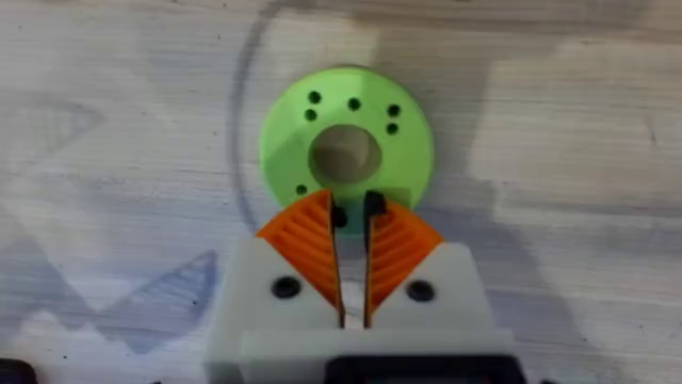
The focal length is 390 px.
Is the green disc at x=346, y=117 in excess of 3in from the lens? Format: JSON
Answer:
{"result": true}
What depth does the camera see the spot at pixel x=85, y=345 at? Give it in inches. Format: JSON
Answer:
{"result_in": 10.8}
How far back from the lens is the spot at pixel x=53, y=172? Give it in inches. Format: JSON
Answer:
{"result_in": 9.0}
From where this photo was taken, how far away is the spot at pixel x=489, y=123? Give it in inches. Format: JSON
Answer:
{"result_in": 8.0}
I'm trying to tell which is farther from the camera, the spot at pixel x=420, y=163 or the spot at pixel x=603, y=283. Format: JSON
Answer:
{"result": "spot at pixel x=603, y=283"}
